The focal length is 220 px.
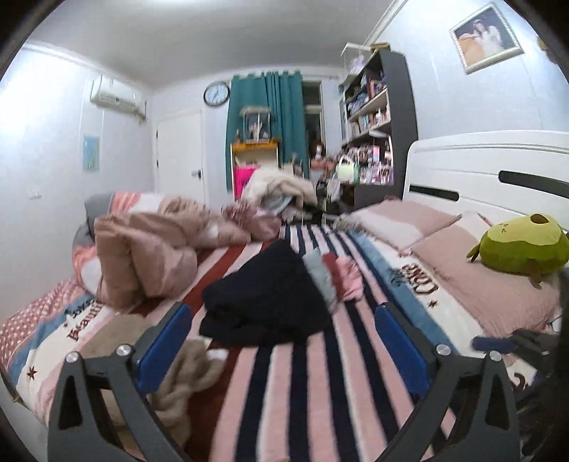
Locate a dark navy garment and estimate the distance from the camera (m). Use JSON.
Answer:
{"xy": [264, 299], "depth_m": 0.470}

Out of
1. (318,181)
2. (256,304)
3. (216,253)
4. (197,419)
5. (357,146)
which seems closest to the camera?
(197,419)

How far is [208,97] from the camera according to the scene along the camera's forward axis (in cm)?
270.4

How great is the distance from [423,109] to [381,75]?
1.965ft

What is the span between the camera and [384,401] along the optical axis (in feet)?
0.84

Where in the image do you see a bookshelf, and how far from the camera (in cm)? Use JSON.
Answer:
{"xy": [377, 121], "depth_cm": 172.0}

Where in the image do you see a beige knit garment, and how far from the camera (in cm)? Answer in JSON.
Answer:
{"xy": [188, 377], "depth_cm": 25.6}

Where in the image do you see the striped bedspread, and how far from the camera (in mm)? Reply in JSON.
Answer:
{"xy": [306, 384], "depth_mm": 313}

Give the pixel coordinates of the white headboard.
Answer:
(491,170)

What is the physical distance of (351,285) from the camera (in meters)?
0.63

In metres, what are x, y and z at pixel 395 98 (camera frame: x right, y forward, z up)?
(0.902, 1.305, 1.147)

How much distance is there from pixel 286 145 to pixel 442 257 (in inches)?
104.40

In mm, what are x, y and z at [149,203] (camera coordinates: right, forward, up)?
(-674, 937, 189)

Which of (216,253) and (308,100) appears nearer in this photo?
(216,253)

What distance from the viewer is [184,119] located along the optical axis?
2.80 metres

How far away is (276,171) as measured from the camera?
6.360ft

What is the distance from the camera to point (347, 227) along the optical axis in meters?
1.31

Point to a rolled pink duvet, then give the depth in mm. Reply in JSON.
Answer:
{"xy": [149, 252], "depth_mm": 521}

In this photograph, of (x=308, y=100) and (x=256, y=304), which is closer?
(x=256, y=304)

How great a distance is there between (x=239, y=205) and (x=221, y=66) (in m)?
2.77

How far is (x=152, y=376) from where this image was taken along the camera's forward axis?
0.222ft

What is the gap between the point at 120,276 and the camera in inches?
18.92

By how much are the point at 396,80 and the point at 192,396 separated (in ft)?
7.07
